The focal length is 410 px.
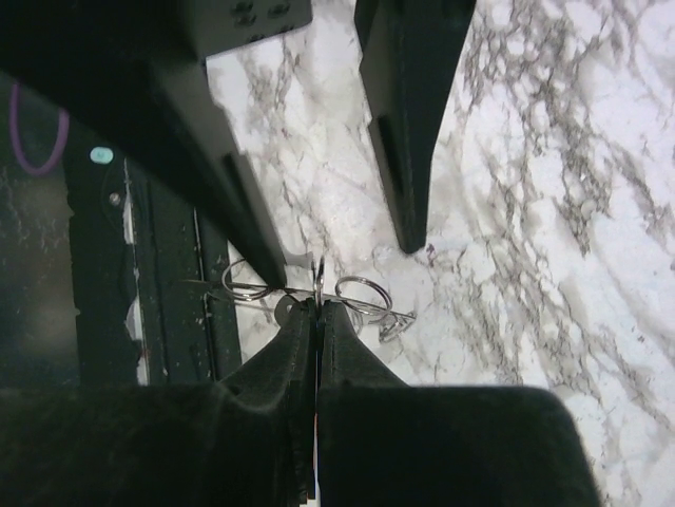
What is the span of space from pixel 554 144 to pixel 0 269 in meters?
0.602

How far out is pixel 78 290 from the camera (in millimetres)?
408

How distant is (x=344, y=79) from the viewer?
1.521 feet

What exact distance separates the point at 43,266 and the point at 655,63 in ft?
2.372

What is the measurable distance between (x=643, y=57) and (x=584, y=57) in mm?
74

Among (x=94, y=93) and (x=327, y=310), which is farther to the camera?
(x=327, y=310)

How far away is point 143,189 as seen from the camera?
43.0 cm

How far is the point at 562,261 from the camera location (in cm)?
44.4

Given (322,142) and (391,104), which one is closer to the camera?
(391,104)

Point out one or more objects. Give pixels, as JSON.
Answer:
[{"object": "thin silvery keyring", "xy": [319, 274]}]

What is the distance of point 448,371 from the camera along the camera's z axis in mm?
418

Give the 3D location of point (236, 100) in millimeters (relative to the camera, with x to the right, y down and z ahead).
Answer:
(-114, -171, 452)

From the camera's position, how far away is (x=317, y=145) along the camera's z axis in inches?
17.68

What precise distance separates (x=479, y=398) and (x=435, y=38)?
0.078 meters

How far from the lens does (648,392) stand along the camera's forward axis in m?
0.427

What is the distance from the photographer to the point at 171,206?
1.414 ft

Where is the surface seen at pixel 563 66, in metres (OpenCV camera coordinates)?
(0.264, -0.225, 0.483)
